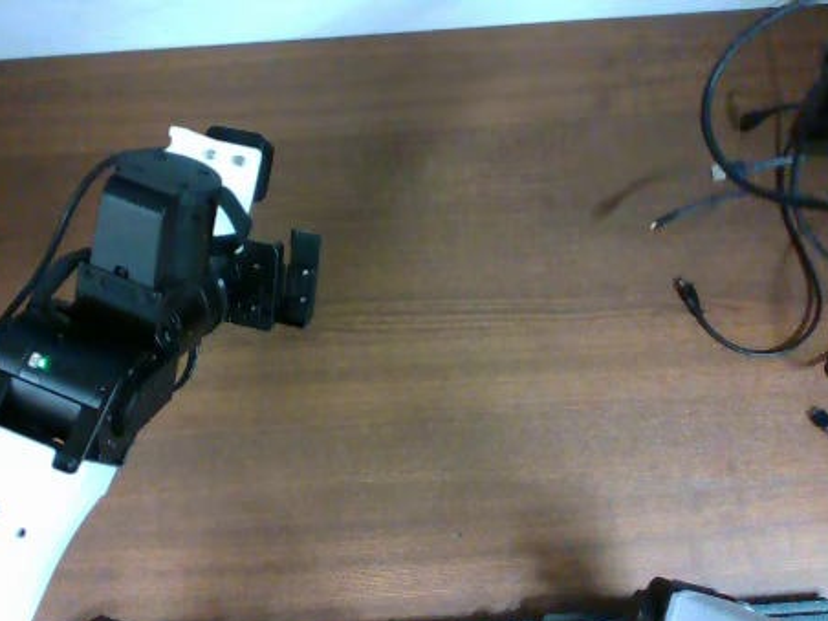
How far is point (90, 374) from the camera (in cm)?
40.8
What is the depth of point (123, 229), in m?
0.429
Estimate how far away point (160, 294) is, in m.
0.439
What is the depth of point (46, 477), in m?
0.399
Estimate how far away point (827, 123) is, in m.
0.555
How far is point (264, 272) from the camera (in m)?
0.558
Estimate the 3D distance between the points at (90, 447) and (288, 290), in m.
0.216
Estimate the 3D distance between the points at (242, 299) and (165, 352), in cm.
13.1
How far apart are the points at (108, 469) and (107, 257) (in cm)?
11.1
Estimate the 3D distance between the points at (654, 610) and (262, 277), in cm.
44.3
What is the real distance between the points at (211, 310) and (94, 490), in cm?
14.1
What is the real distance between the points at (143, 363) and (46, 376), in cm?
4.7
